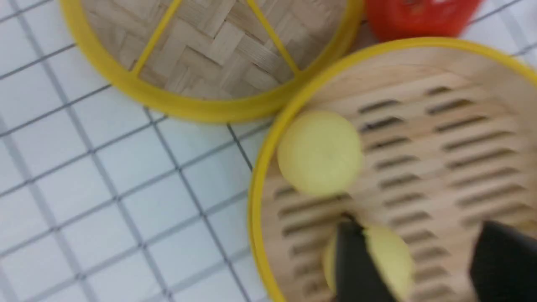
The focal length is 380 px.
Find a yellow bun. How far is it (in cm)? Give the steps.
Location: (319, 148)
Opposite edges: (277, 153), (361, 153)
Size in pixels = 361 - 277 = 84 px
True size ≈ 5.5 cm
Distance = focal length · true size / size in pixels = 380 · 5.5 / 84 = 24.9 cm
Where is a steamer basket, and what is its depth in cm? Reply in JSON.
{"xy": [433, 95], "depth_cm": 28.3}
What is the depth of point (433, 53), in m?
0.25
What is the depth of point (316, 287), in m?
0.26
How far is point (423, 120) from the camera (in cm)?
28.1
